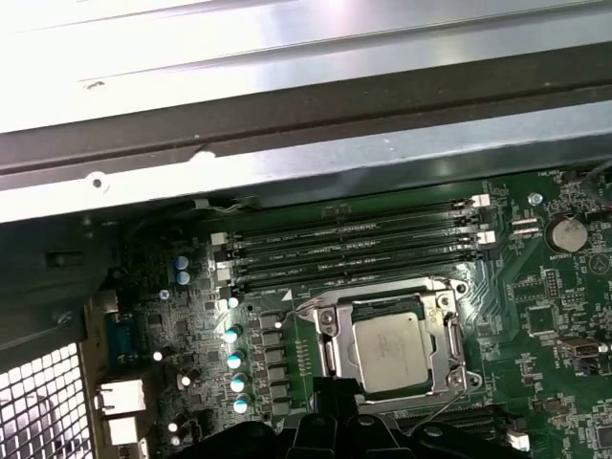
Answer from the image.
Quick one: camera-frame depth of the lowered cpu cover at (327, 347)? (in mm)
Somewhere near 222mm.

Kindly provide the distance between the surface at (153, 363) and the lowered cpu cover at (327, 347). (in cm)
The distance is about 10.3cm.

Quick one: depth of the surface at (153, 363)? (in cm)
22.1cm or so.

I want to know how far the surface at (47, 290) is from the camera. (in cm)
Estimated at 14.3cm.

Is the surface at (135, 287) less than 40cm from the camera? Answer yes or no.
yes

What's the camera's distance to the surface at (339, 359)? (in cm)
Roughly 21.9cm from the viewpoint.

